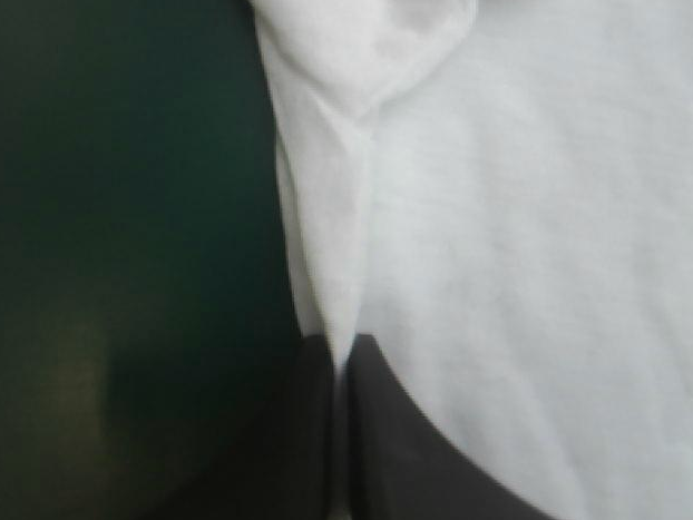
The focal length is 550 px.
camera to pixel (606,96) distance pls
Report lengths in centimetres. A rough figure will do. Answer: ~13 cm
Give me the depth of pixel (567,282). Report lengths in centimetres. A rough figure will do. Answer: ~13 cm
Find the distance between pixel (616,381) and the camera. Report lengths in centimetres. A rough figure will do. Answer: ~13 cm
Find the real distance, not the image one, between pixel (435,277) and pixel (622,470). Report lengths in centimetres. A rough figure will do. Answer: ~6 cm
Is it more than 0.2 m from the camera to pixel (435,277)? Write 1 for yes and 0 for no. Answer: 0
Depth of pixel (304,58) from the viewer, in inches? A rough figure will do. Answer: ~5 in
